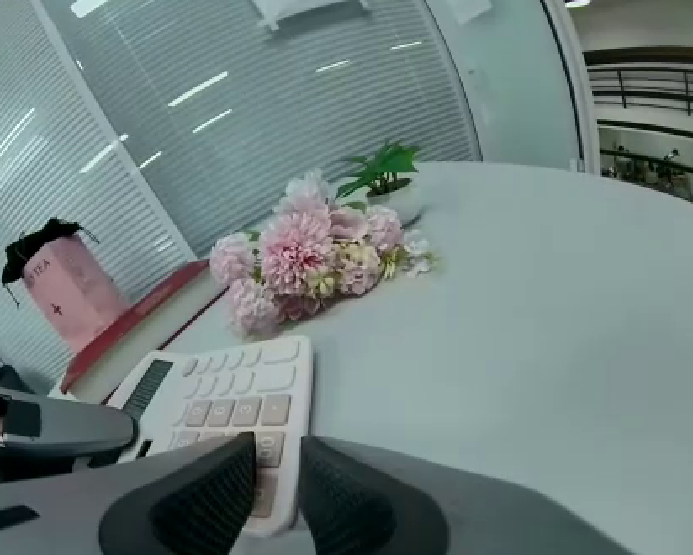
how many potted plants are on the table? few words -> Just one
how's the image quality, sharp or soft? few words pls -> A bit soft, with wide-angle distortion
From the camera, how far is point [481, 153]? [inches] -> It's about 38.3 inches away.
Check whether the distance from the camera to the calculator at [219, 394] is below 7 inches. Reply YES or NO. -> YES
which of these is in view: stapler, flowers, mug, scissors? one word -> Flowers
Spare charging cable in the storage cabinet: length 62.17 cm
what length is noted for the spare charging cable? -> The spare charging cable is noted as 62.17 cm long.
